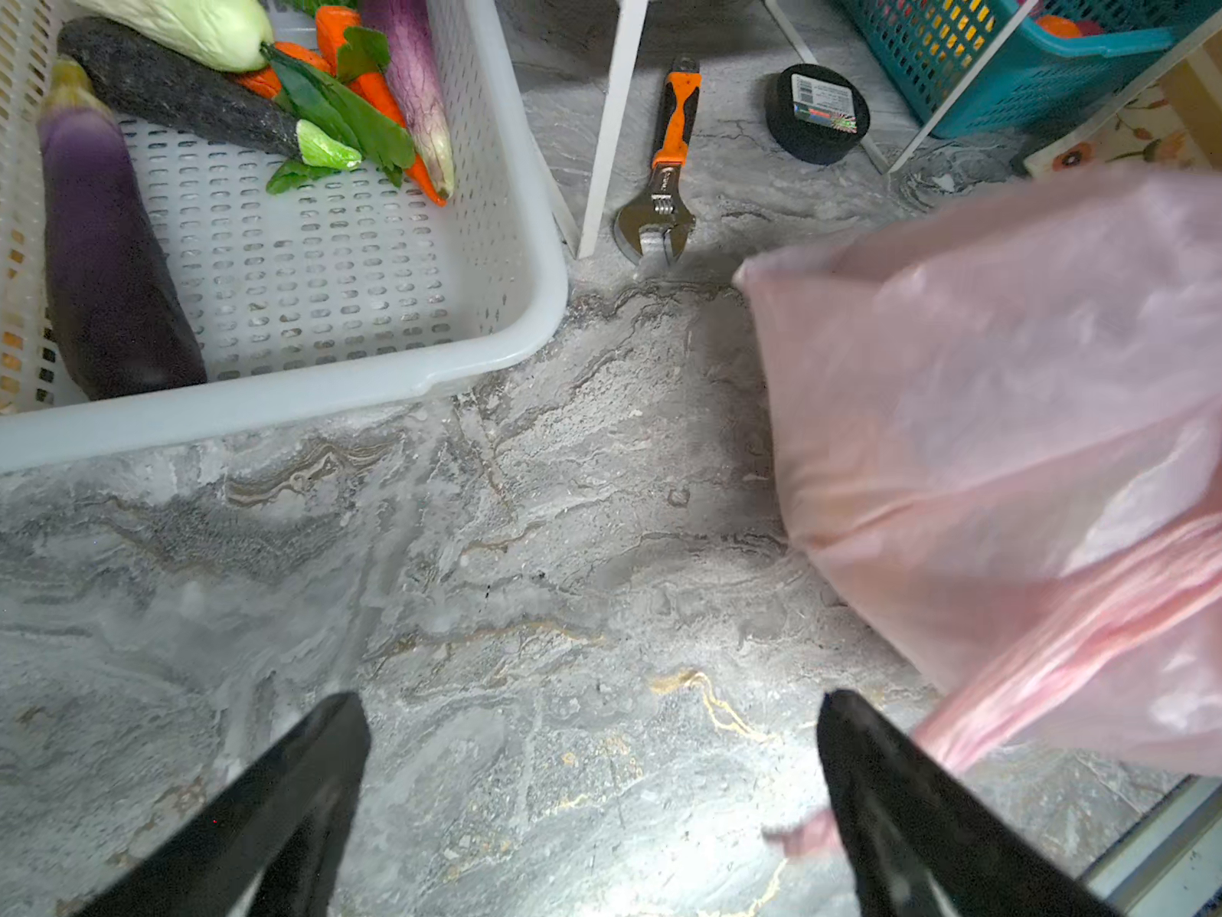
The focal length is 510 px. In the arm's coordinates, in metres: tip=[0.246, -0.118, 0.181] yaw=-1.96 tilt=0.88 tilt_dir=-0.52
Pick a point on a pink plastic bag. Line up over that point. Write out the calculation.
Pink plastic bag: pixel (1060, 451)
Spot straight below the gripper: (536, 689)
Gap right in the picture ≈ 0.160 m
Gap up in the picture ≈ 0.068 m
Picture right, in the arm's axes = (cos(yaw), sin(yaw)) = (cos(-1.96), sin(-1.96)) = (-0.379, -0.925)
Picture up, in the arm's axes = (-sin(yaw), cos(yaw)) = (0.925, -0.379)
Move = gap right × picture right + gap up × picture up = 0.160 × (-0.379, -0.925) + 0.068 × (0.925, -0.379) = (0.002, -0.174) m
New position = tip + move = (0.246, -0.118) + (0.002, -0.174) = (0.248, -0.292) m
Length of the move = √(0.002² + (-0.174)²) = 0.174 m
Lined up already (within 0.02 m)? 0.174 ≥ 0.02, so no
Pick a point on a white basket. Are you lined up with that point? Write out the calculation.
White basket: pixel (356, 295)
Spot straight below the gripper: (536, 689)
Gap right in the picture ≈ -0.111 m
Gap up in the picture ≈ 0.198 m
Picture right, in the arm's axes = (cos(yaw), sin(yaw)) = (cos(-1.96), sin(-1.96)) = (-0.379, -0.925)
Picture up, in the arm's axes = (-sin(yaw), cos(yaw)) = (0.925, -0.379)
Move = gap right × picture right + gap up × picture up = -0.111 × (-0.379, -0.925) + 0.198 × (0.925, -0.379) = (0.225, 0.028) m
New position = tip + move = (0.246, -0.118) + (0.225, 0.028) = (0.471, -0.090) m
Length of the move = √(0.225² + 0.028²) = 0.227 m
Lined up (within 0.02 m)? 0.227 ≥ 0.02, so no
